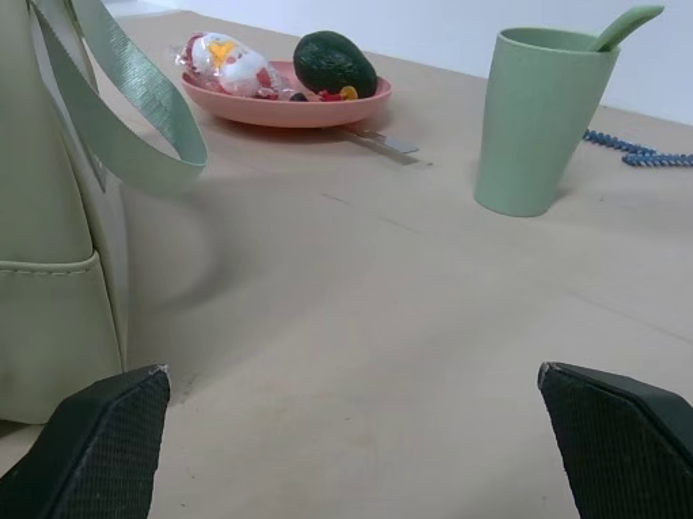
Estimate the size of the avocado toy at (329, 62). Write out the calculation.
Physical span: about 7.8 cm
Opposite edges: (293, 58), (374, 68)
Apparent span = sqrt((374 - 293)^2 + (68 - 58)^2) = 82 px
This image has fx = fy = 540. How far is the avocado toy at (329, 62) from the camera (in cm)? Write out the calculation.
Distance from the camera = focal length * physical span / apparent span = 540 * 7.8 / 82 = 51.4 cm
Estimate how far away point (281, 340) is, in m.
0.239
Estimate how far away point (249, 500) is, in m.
0.173
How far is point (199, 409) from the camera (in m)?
0.202
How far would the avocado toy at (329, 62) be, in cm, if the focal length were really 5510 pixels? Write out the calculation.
Distance from the camera = focal length * physical span / apparent span = 5510 * 7.8 / 82 = 524.1 cm
